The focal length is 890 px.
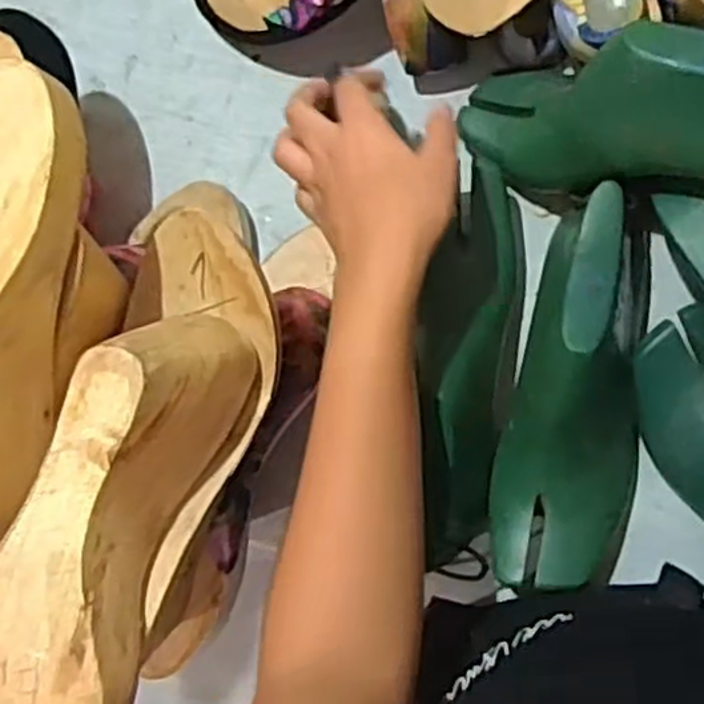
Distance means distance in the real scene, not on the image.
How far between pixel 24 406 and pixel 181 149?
255 mm

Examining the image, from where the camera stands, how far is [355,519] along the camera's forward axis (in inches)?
15.78

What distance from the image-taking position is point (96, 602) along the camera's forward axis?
1.273 ft

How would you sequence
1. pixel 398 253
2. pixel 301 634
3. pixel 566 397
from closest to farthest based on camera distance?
pixel 301 634 < pixel 398 253 < pixel 566 397

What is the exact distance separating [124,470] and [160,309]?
11.5cm

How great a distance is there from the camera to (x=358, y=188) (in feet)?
1.45

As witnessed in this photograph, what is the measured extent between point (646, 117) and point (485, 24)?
12.0 cm

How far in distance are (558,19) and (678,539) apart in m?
0.32

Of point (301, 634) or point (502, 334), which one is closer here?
point (301, 634)

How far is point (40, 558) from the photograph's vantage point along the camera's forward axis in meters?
0.39

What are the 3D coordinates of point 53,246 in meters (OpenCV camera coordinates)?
(-0.129, -0.046, 0.402)

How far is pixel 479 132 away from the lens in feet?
1.77

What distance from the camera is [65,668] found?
1.257 ft

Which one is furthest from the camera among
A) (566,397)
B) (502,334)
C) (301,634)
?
(502,334)

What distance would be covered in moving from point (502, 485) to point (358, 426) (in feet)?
0.48

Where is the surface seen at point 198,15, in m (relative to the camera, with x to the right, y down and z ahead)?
(-0.102, -0.229, 0.614)

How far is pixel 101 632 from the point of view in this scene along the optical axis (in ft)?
1.27

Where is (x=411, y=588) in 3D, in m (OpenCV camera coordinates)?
(0.028, 0.107, 0.400)

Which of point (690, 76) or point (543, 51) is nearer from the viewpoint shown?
point (690, 76)

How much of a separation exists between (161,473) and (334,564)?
91mm

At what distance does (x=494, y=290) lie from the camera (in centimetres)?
52.1

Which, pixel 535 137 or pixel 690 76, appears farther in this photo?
pixel 535 137

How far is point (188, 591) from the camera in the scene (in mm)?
489
